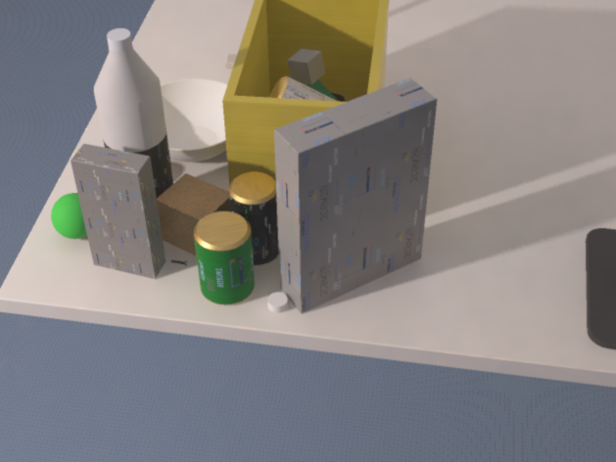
Query: What's the camera depth reading for the cap seen at (277, 302)? Reply in plain English.
Result: Around 1.27 meters.
Query: For this photo, is the can seen at (224, 257) or the surface at (206, 166) closer to the camera? Reply in plain English.
Result: Going with the can seen at (224, 257).
Query: Camera distance of the ball seen at (69, 216)? Reply in plain English.
Result: The camera is 1.34 meters from the ball seen at (69, 216).
Query: Let me know the depth of the surface at (69, 298). Reply in plain English.
Result: Looks like 1.30 meters.
Query: Estimate the camera's range to the block seen at (307, 66). Reply in plain English.
Result: It's about 1.40 meters away.
Query: Depth of the surface at (222, 342) from the viewer? Reply in plain English.
Result: About 2.28 meters.
